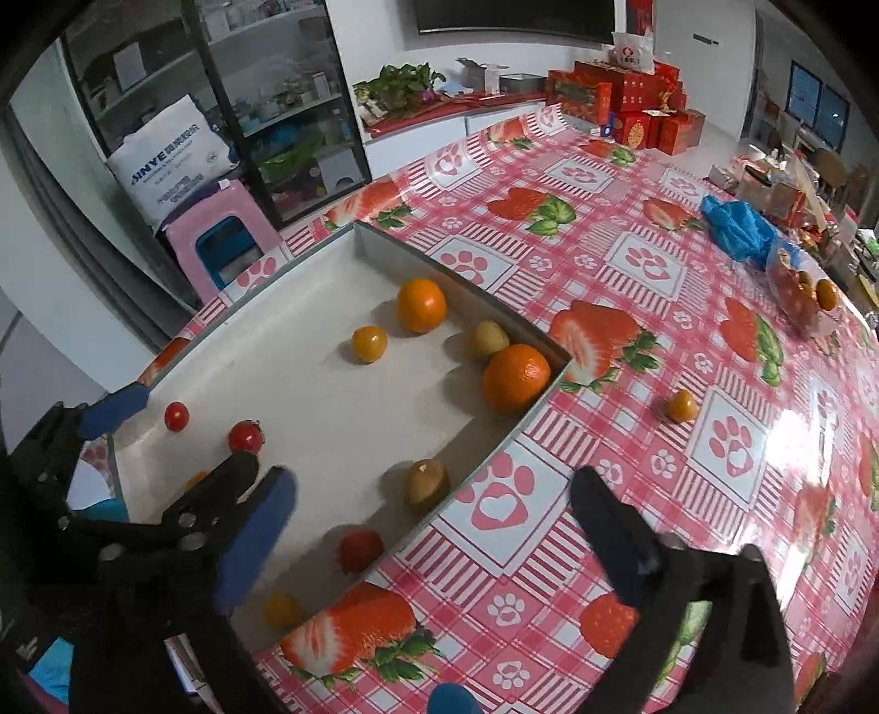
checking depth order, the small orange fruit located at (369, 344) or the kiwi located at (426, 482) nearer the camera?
The kiwi is nearer.
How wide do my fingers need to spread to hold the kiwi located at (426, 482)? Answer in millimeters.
Roughly 26 mm.
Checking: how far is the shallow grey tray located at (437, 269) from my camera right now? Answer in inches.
Approximately 8.9 in.
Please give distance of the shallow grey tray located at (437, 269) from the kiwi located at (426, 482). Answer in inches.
I'd say 5.6 in.
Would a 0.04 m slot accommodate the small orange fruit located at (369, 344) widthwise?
Yes.
